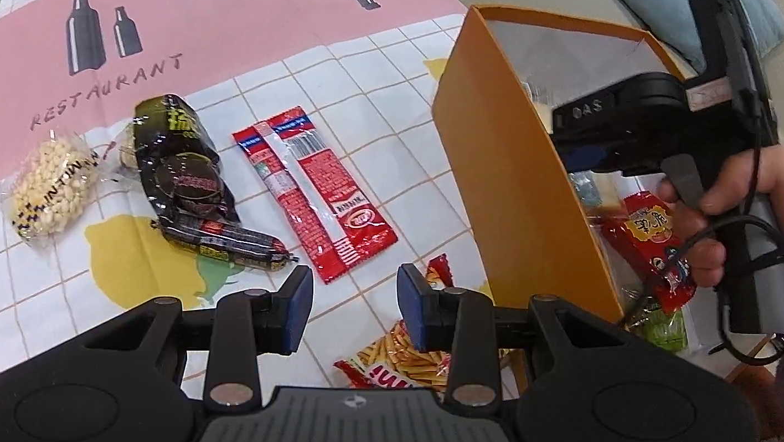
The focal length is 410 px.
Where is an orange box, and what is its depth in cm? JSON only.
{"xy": [531, 229], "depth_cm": 22.3}
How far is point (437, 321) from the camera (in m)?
0.100
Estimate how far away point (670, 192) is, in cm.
20.7
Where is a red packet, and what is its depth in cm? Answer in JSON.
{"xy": [340, 229], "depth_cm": 27.6}
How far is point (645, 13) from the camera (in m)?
0.498
